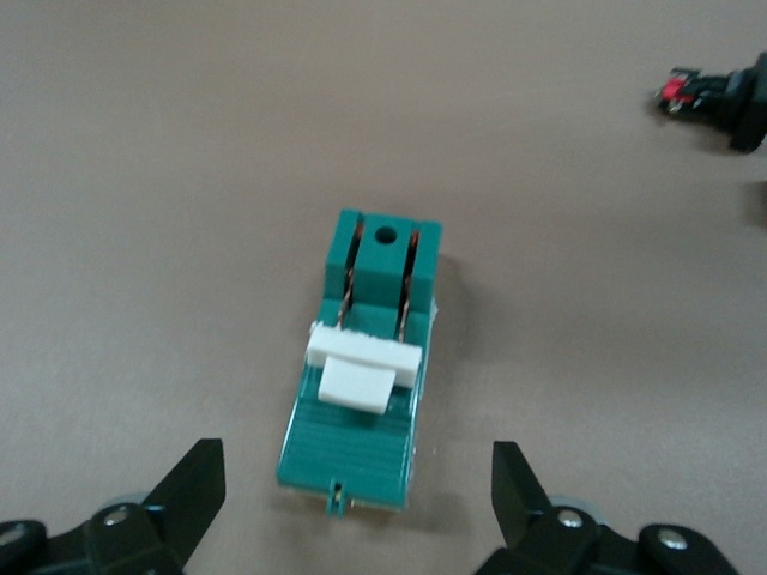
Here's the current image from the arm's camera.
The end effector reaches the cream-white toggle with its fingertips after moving 1 millimeter right, 38 millimeters up and 9 millimeters back.
